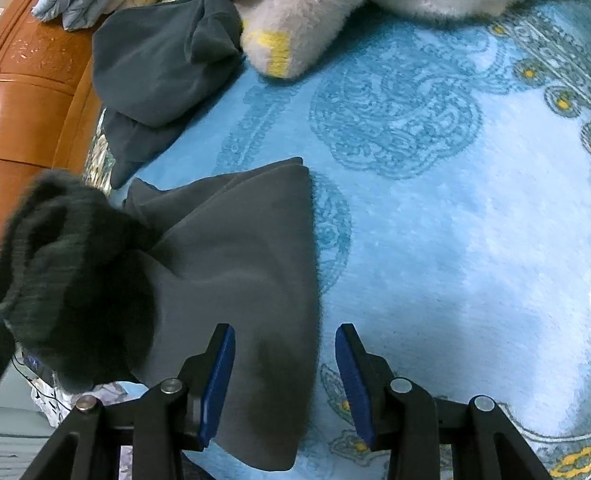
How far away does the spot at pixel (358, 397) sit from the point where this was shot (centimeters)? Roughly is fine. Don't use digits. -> eight centimetres
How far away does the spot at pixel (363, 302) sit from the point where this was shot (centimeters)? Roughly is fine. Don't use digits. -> fifteen centimetres
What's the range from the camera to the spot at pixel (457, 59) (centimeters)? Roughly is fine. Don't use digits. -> thirteen centimetres
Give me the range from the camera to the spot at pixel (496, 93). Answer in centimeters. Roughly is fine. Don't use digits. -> eleven centimetres
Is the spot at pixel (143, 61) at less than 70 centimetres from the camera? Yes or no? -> yes
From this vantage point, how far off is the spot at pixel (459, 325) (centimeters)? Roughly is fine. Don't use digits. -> twelve centimetres
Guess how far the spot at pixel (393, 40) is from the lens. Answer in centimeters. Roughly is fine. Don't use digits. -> sixteen centimetres
